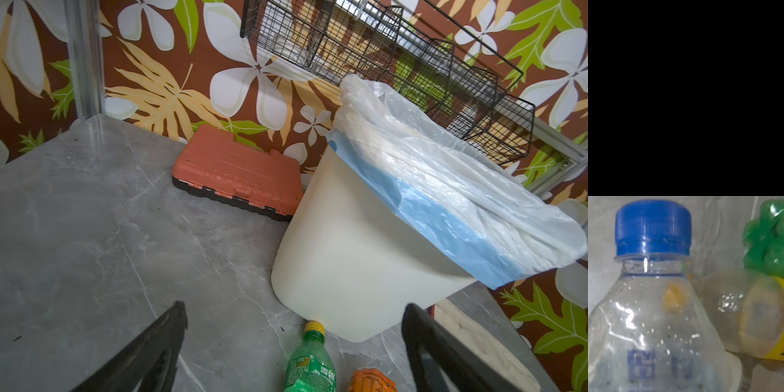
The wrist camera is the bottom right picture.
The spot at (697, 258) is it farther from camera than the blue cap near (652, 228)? Yes.
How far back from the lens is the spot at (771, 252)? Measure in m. 0.163 meters.
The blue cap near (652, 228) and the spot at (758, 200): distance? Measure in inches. 7.5 inches.
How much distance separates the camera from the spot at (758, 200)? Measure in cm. 22.3 centimeters.
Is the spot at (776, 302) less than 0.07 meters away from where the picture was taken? No.
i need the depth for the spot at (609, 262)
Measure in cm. 17.8 centimeters.
